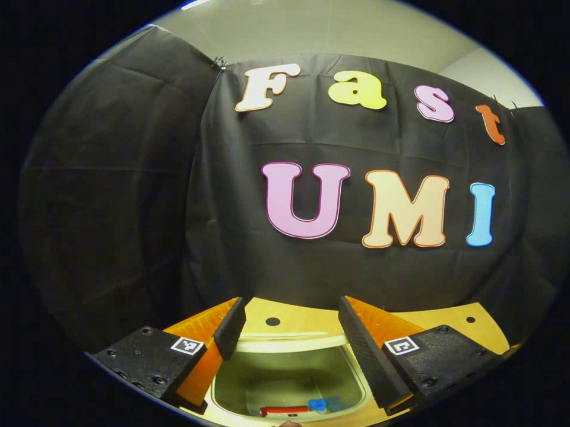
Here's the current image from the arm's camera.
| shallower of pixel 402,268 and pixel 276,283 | pixel 402,268 |
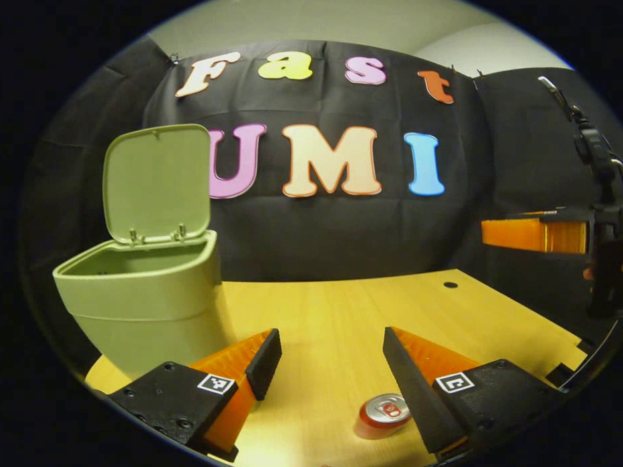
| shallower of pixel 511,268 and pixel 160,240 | pixel 160,240 |
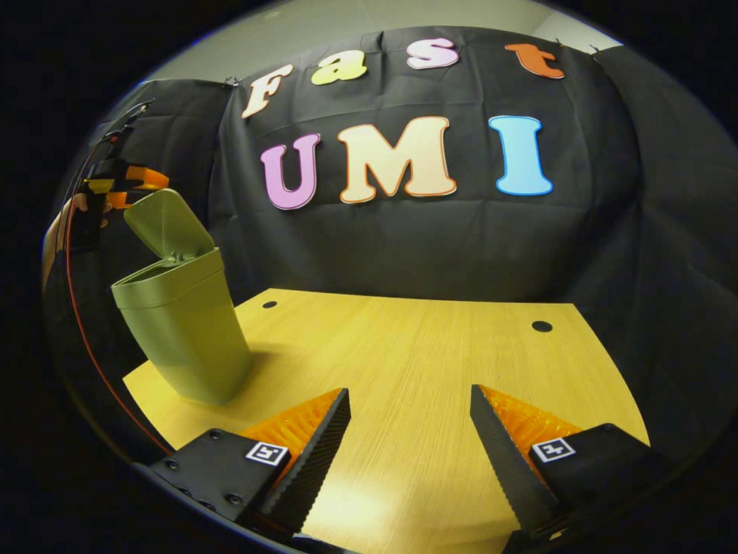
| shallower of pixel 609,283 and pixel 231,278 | pixel 609,283 |
